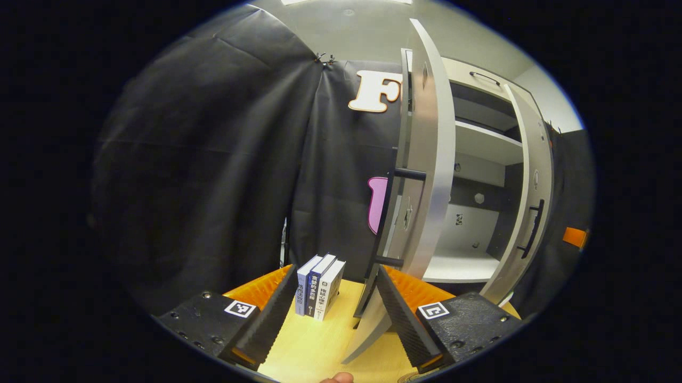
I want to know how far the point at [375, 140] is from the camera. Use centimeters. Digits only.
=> 67.6
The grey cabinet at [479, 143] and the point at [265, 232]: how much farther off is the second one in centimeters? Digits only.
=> 20.8
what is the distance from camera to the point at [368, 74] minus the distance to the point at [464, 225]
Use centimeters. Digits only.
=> 11.2
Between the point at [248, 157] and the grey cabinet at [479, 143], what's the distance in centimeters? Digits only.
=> 70.9
